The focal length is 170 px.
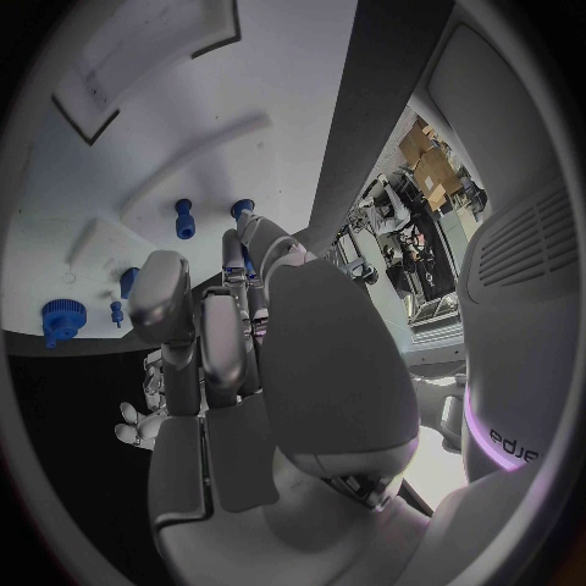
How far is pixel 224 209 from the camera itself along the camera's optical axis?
0.407 feet

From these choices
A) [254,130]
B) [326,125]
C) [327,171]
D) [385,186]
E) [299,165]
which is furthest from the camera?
[385,186]

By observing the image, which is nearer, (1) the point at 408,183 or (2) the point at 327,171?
(2) the point at 327,171

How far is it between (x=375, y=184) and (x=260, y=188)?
2809 millimetres

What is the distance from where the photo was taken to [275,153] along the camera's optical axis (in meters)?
0.101

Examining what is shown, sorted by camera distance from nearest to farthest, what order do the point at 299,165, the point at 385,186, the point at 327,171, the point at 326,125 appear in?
the point at 326,125 < the point at 299,165 < the point at 327,171 < the point at 385,186

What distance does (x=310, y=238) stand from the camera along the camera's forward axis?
30.1cm

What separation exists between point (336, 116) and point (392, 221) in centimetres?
274.7

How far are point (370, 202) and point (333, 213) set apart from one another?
8.748 feet

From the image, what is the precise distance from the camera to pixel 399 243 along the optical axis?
98.39 inches

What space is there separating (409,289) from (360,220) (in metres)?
1.452

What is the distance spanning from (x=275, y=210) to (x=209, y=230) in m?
0.069

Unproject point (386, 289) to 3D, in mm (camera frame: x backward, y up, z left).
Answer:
(-2928, 39, -1941)

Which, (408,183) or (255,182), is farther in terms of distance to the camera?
(408,183)

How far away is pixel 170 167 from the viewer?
0.231 ft

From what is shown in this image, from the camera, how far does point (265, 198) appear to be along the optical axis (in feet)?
0.454

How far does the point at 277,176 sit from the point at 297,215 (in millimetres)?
81

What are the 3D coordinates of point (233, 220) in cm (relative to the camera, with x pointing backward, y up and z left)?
(-14.3, 5.4, 5.1)

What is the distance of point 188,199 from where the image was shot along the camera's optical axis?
0.094 metres

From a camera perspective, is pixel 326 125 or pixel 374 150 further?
pixel 374 150

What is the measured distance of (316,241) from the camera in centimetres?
32.8

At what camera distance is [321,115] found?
0.092 m

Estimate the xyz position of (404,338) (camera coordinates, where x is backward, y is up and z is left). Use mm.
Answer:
(-2926, -789, -2462)
